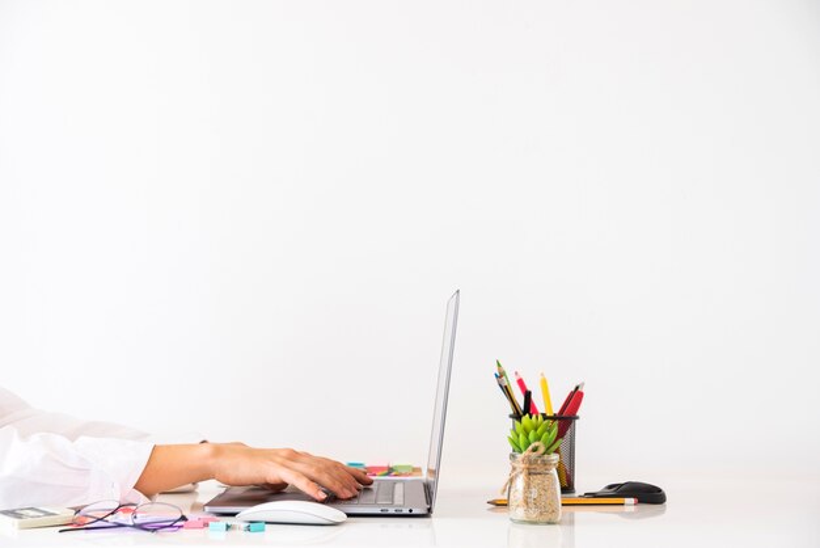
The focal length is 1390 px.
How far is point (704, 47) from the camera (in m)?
1.964
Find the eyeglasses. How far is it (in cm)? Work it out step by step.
Pixel: (127, 517)
Edges: (59, 531), (185, 517)
Apparent span = √((185 - 59)² + (531 - 517)²) = 127 px
Physical span ≈ 12.6 cm
Depth = focal length · physical span / apparent span = 1390 · 12.6 / 127 = 137.9 cm
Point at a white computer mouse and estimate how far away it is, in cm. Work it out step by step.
Pixel: (294, 513)
Edges: (239, 513), (346, 514)
Apparent span = √((346 - 239)² + (514 - 513)²) = 107 px
Physical span ≈ 10.5 cm
Depth = focal length · physical span / apparent span = 1390 · 10.5 / 107 = 136.4 cm
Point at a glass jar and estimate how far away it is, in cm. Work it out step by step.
Pixel: (533, 489)
Edges: (532, 454), (536, 522)
Apparent span = √((536 - 532)² + (522 - 454)²) = 68 px
Physical span ≈ 6.8 cm
Depth = focal length · physical span / apparent span = 1390 · 6.8 / 68 = 139.0 cm
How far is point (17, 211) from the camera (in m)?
1.986
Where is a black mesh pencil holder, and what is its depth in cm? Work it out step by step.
Pixel: (563, 449)
Edges: (554, 414), (574, 492)
Apparent span = √((574 - 554)² + (492 - 414)²) = 81 px
Physical span ≈ 9.4 cm
Depth = focal length · physical span / apparent span = 1390 · 9.4 / 81 = 161.3 cm
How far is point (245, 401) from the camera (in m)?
1.960
